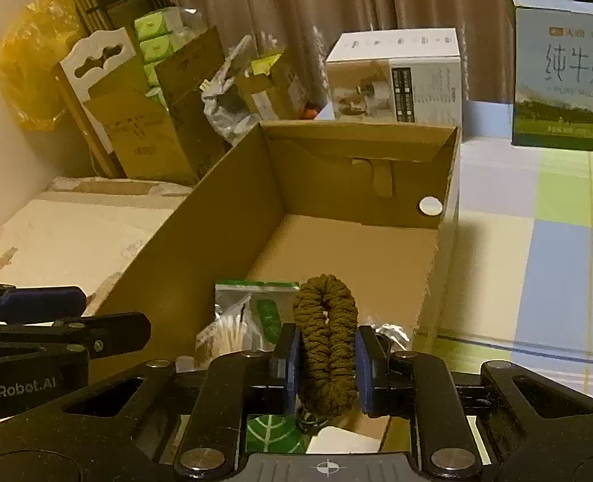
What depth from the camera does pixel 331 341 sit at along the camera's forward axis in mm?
129

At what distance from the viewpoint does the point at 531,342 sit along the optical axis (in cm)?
31.9

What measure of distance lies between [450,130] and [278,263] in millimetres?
225

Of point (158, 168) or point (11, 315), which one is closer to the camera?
point (11, 315)

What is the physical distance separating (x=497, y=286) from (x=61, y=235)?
3.965 feet

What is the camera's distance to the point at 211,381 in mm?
84

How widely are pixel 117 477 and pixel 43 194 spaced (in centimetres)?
166.2

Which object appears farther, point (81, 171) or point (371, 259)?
point (81, 171)

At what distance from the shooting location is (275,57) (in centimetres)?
110.6

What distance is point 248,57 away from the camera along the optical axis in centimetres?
114.4

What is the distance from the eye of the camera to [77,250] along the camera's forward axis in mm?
1085

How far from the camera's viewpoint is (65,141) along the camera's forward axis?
1468 millimetres

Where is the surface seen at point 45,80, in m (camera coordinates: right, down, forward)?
(-0.835, -0.519, 1.156)

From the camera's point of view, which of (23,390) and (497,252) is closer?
(23,390)

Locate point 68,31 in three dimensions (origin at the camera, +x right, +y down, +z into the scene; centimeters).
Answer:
(-78.1, -69.4, 116.0)

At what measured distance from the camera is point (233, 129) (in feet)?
3.735

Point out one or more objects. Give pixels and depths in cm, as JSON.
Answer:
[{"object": "brown braided scrunchie", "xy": [326, 341], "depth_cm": 12.9}, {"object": "open cardboard box", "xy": [214, 216], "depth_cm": 39.7}]

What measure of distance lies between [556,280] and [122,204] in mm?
1150
